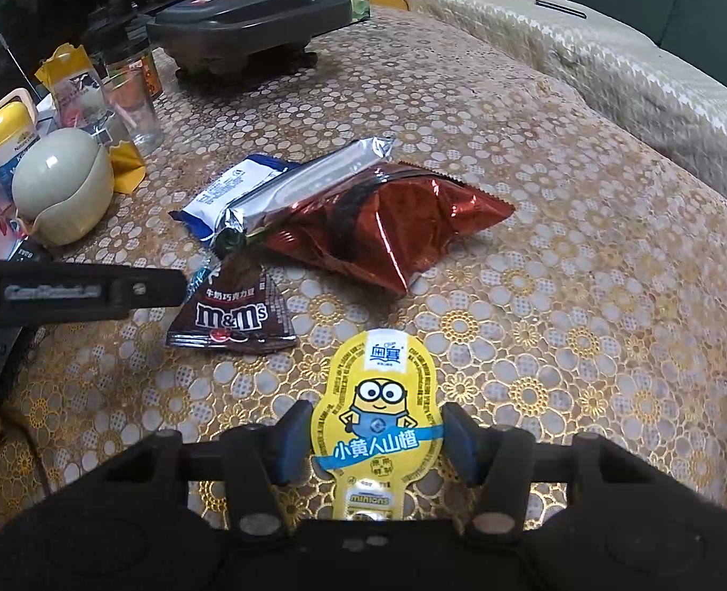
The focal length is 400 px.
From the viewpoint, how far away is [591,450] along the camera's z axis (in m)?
0.076

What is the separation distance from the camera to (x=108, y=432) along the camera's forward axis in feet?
0.548

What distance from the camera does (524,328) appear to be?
0.624ft

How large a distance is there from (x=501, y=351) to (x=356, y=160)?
128mm

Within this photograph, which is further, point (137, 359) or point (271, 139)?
point (271, 139)

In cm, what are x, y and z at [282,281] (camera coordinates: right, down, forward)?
(-4.5, -0.8, 21.7)

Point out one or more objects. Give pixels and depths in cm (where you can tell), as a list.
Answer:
- red foil bag [386,221]: 17.0 cm
- lace tablecloth [573,338]

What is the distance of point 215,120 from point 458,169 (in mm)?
242

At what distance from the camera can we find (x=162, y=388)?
0.182m

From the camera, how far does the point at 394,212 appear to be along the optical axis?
6.85 inches

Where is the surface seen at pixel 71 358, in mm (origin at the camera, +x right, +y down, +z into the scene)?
(-181, 36, 194)

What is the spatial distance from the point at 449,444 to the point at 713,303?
22.4cm

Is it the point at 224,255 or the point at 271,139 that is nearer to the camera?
the point at 224,255

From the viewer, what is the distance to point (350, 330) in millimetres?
196

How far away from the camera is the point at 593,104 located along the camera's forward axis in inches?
29.50

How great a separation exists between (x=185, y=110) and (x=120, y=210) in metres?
0.166

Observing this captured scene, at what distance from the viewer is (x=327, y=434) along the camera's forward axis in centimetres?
14.0

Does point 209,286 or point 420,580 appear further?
point 209,286
